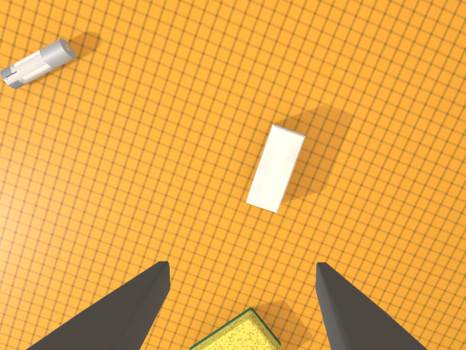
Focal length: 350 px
1. The battery at pixel 38,64: lateral and vertical shift needed to align the TCP? Use a full sentence.
In the plane at right angles to the fingers, the tool must move to align with the battery at pixel 38,64 by 21.5 cm left and 11.5 cm up.
2. What distance is the block at pixel 275,168 from the robot's fingertips? Use a full sentence.
The gap between the jaw tips and the block at pixel 275,168 is about 19.8 cm.
3. gripper to the spot at pixel 215,64: go left or go right? Use a full sentence.
In the photo, the spot at pixel 215,64 is found to the left of the gripper.
4. Along the direction of approach, how far does the battery at pixel 38,64 lie ahead of the tips? Use a full sentence.
Looking down the gripper's axis, the fingertips are behind the battery at pixel 38,64 by 21.3 cm.
5. lateral delta fingertips to the sponge at pixel 238,343
Use a full sentence.
For the fingers to line up with the sponge at pixel 238,343, the hand should shift 2.1 cm left.
6. How far does the arm still need to advance before the fingertips are even with the sponge at pixel 238,343? Use a full sentence.
The forward offset of the sponge at pixel 238,343 from the gripper's fingertips along the approach axis is 20.2 cm.
